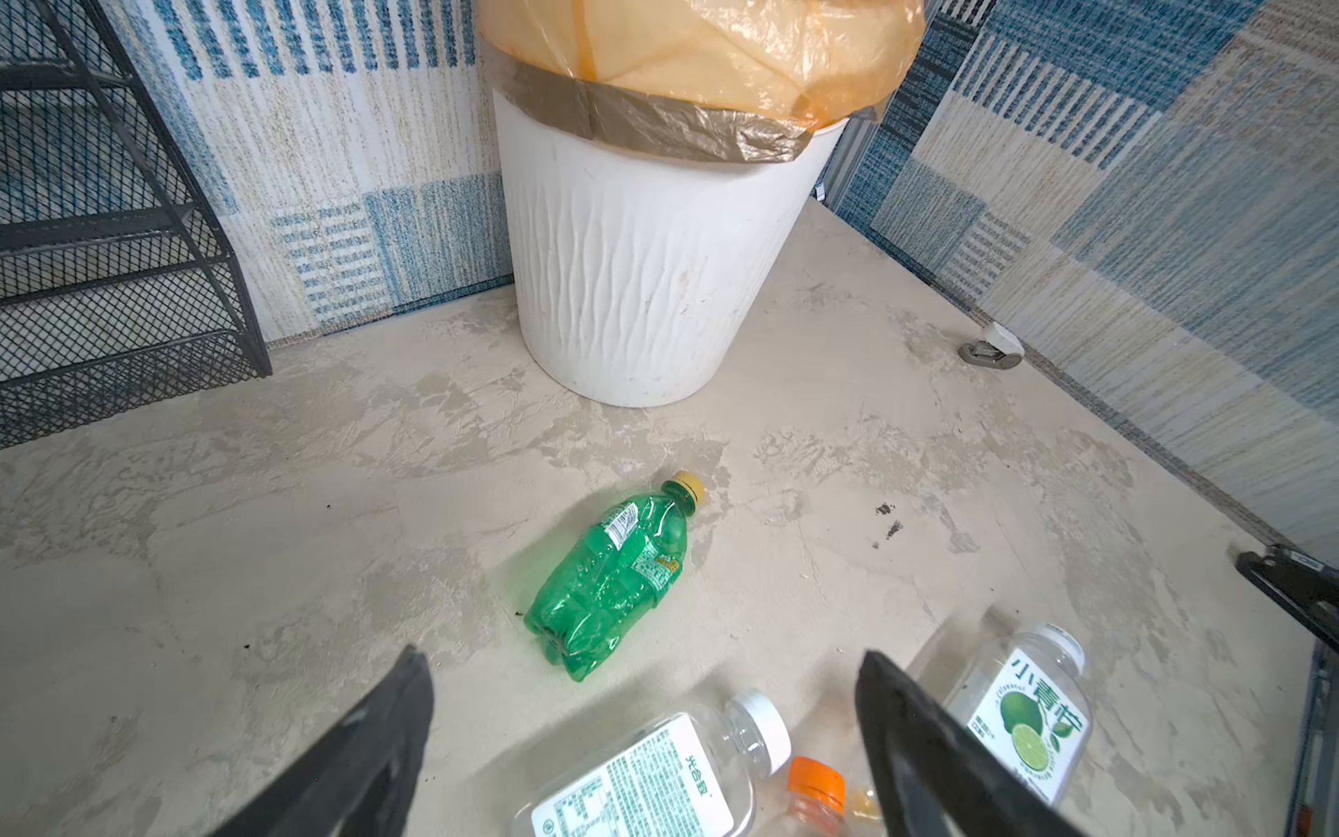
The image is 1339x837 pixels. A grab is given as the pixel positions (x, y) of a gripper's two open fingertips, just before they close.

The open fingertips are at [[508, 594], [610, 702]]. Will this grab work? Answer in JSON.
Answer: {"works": false, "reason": "off_balance"}

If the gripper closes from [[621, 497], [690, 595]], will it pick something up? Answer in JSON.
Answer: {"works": true}

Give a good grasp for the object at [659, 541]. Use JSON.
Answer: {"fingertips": [[592, 518], [676, 608]]}

